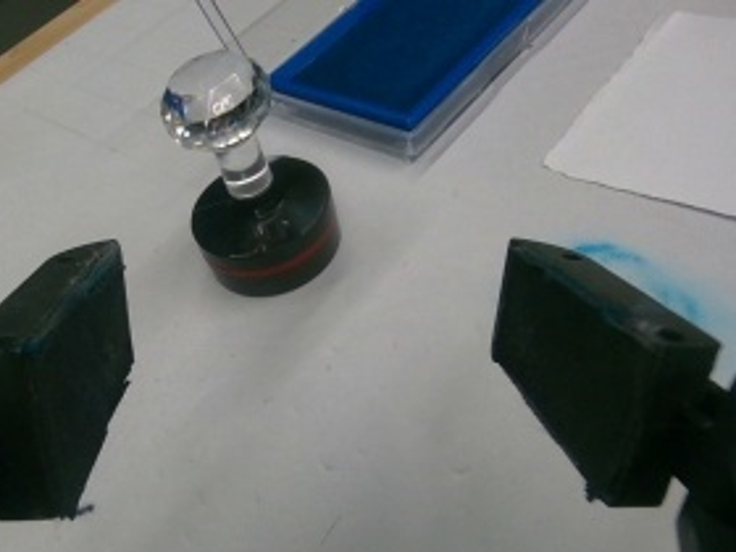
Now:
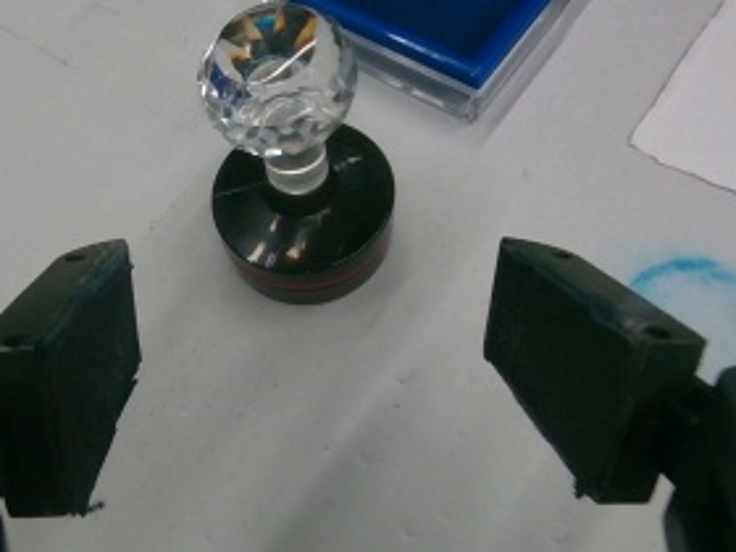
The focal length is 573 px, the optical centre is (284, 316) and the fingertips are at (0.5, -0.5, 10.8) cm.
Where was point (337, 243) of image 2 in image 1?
[284, 236]
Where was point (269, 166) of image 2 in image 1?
[227, 182]
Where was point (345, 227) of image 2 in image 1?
[289, 223]
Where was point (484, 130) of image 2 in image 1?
[423, 166]
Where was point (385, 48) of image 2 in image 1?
[338, 111]
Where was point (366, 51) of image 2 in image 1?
[327, 117]
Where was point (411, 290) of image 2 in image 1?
[351, 282]
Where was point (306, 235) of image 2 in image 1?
[259, 231]
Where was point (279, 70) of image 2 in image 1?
[214, 88]
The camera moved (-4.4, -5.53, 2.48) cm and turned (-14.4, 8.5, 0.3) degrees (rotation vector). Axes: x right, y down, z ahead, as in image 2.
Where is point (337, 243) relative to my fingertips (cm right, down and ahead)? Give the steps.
Same point in image 1: (284, 236)
Lens distortion: small
Without the rotation = (284, 236) rotated by (14.4, -8.5, -0.3) degrees = (194, 78)
Disparity in y = 78 − 243 = -165 px
Pixels from centre = 78 − 316 = -238 px
Depth = (focal length × move down − pixels from centre × move ahead) / disparity = (573 × (-5.53) − (-238) × 2.48) / (-165) = (-3168.69 − (-590.24)) / (-165) = -2578.45 / (-165) = 15.6 cm
Right of the camera = (x − centre x) × depth / focal length = (337 − 284) × 15.6 / 573 = 1.4 cm
Down from the camera = (y − centre y) × depth / focal length = (243 − 316) × 15.6 / 573 = -2.0 cm
Offset = (right, down, depth) − fingertips = (1.4, -2.0, 15.6) − (0.5, -0.5, 10.8) = (0.9, -1.5, 4.8) cm
Between the fingers? no
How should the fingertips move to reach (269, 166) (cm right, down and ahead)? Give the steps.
Same point in image 1: (227, 182)
Lens distortion: small
Without the rotation = (227, 182) rotated by (14.4, -8.5, -0.3) degrees = (127, 11)
Disparity in y = 11 − 166 = -155 px
Pixels from centre = 11 − 316 = -305 px
Depth = (focal length × move down − pixels from centre × move ahead) / disparity = (573 × (-5.53) − (-305) × 2.48) / (-155) = (-3168.69 − (-756.4)) / (-155) = -2412.29 / (-155) = 15.6 cm
Right of the camera = (x − centre x) × depth / focal length = (269 − 284) × 15.6 / 573 = -0.4 cm
Down from the camera = (y − centre y) × depth / focal length = (166 − 316) × 15.6 / 573 = -4.1 cm
Offset = (right, down, depth) − fingertips = (-0.4, -4.1, 15.6) − (0.5, -0.5, 10.8) = (-0.9, -3.6, 4.8) cm
Between the fingers? no
